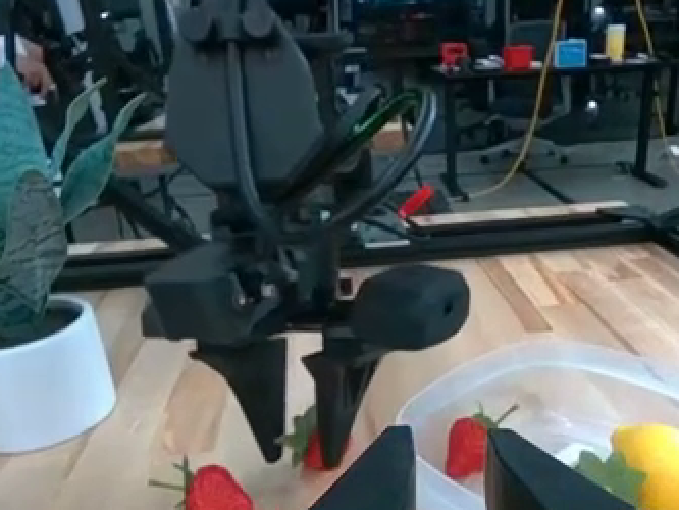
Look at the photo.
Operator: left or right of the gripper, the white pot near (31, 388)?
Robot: left
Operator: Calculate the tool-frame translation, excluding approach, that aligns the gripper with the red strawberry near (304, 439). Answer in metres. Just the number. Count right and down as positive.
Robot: [-0.069, 0.133]
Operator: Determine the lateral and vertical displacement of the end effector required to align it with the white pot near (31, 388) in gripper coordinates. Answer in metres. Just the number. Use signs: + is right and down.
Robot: [-0.248, 0.118]
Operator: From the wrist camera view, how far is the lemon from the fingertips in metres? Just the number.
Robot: 0.245
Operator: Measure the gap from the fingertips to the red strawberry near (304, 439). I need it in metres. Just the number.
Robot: 0.289
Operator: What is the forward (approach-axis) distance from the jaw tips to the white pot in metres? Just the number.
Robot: 0.286
